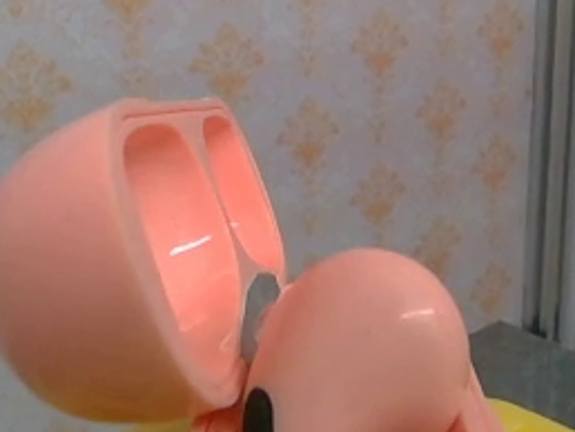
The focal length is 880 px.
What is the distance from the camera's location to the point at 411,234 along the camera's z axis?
0.757m

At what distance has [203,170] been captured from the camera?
0.269 feet

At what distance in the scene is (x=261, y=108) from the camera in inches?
24.86

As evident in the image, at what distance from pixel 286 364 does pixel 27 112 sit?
500 mm

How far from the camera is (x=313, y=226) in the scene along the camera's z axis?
0.690 m

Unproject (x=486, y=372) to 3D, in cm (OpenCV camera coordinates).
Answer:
(17.2, 13.4, 76.3)

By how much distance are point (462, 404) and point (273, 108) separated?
22.86 inches

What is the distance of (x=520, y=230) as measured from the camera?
848mm

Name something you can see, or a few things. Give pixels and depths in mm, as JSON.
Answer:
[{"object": "open charging case", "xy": [105, 286], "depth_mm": 55}]

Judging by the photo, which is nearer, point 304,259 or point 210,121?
point 210,121

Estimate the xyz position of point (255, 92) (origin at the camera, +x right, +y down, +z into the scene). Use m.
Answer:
(-0.023, -0.089, 0.625)

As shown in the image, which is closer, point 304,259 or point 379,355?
point 379,355

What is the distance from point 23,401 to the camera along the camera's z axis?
1.894 feet

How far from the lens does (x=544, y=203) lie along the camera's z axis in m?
0.828

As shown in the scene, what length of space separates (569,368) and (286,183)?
309 millimetres

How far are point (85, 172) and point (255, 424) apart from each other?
0.066 feet

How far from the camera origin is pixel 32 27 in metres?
0.519
